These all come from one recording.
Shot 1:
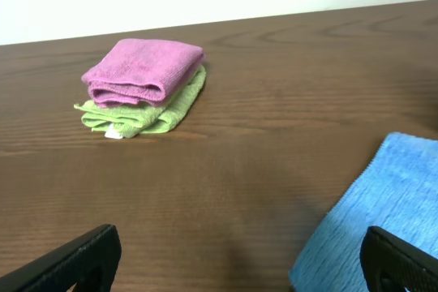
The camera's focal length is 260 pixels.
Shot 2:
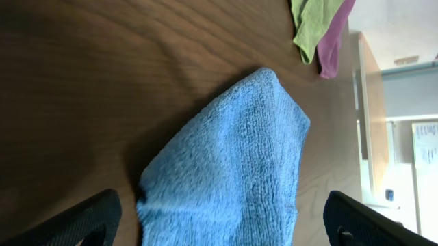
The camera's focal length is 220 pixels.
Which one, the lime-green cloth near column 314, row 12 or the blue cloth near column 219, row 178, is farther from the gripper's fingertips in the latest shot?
the lime-green cloth
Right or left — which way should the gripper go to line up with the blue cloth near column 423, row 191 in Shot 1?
right
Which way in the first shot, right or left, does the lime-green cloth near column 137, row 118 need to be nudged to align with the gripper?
right
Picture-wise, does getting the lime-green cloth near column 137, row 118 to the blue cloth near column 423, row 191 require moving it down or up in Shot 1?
down
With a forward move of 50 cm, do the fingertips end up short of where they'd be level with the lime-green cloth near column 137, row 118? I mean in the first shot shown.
no
